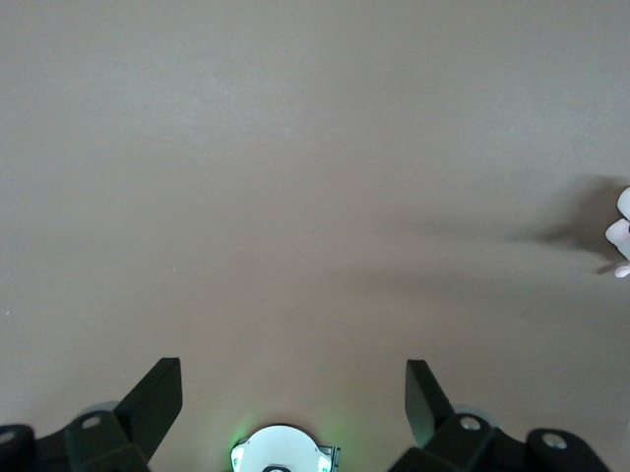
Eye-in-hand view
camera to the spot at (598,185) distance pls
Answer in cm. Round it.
Approx. 56 cm.
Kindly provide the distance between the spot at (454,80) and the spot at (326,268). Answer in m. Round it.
Approx. 0.33 m.
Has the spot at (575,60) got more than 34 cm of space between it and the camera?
Yes.
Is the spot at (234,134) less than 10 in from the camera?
No.
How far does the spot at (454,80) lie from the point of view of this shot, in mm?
Approx. 534 mm.
